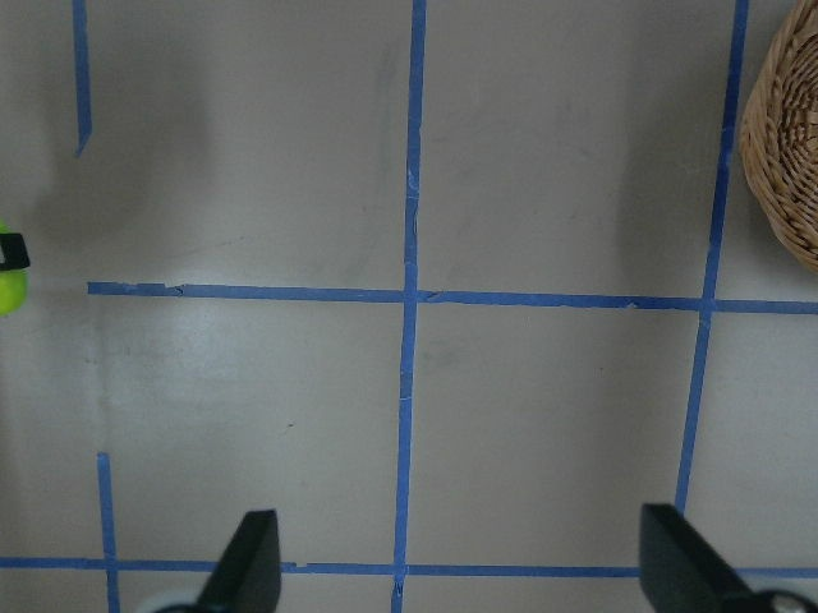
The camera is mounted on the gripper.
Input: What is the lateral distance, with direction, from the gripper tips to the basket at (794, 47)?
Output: 23 centimetres right
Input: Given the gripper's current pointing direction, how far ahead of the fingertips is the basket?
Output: 23 centimetres
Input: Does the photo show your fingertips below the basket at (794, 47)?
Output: yes
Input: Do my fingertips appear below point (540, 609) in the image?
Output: no
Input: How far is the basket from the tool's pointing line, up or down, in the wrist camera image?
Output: 20 centimetres up
